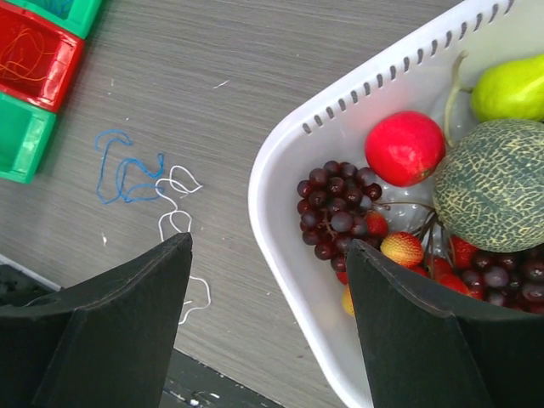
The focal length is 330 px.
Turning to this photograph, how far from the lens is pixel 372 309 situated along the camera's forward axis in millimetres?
111

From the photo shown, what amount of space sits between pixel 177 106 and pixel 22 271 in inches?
15.10

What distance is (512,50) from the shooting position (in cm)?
30.1

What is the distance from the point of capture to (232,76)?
0.461 m

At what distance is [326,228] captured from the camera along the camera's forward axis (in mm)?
352

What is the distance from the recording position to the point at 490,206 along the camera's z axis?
0.268 metres

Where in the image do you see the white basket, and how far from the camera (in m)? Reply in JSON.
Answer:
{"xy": [290, 144], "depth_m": 0.288}

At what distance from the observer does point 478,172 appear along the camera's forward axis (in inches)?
10.69

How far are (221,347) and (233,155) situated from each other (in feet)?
0.857

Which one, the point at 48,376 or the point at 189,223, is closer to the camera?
the point at 48,376

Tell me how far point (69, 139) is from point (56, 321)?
1.876 ft

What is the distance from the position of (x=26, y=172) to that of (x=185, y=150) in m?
0.260

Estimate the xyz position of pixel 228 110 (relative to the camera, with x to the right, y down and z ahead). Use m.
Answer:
(-0.062, -0.128, 0.460)

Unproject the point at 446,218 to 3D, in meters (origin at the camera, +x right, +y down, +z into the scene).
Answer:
(0.160, 0.013, 0.304)

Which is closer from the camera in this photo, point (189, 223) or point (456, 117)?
point (456, 117)

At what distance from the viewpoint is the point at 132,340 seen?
0.089 meters

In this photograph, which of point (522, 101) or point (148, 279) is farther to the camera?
point (522, 101)

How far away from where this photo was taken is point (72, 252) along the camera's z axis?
523 mm
